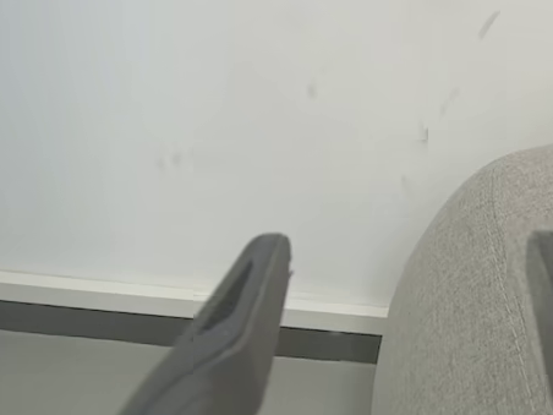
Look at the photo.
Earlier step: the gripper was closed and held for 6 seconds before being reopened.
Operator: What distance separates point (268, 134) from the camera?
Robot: about 48.0 centimeters
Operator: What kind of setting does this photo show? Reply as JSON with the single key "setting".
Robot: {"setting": "indoors, close to a wall"}
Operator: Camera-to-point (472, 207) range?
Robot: about 27.9 centimeters
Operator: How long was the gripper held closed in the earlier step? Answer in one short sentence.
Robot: The gripper was held closed for 6 seconds.
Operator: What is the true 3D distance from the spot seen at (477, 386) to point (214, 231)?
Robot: about 36.0 centimeters
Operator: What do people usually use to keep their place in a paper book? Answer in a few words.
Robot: A bookmark
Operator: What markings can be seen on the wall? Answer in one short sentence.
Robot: The wall has a few faint smudges and scuff marks.
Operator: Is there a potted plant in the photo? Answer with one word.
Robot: No
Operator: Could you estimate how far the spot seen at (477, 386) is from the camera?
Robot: about 19.9 centimeters
